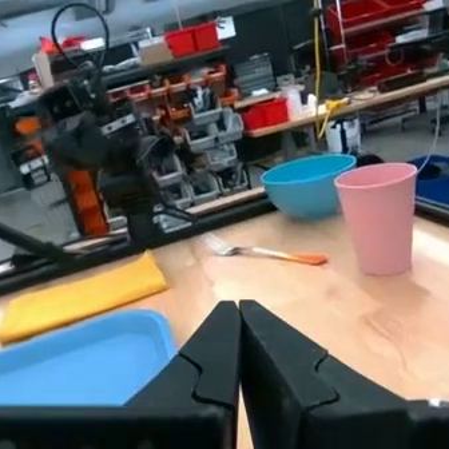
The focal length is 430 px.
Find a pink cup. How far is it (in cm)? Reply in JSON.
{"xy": [376, 187], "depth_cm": 42.5}
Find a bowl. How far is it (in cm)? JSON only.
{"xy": [300, 205], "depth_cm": 65.8}
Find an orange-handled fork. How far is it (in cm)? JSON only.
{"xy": [219, 246], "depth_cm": 66.5}
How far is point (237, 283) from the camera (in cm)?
54.0
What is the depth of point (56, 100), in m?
0.561
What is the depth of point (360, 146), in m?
4.046
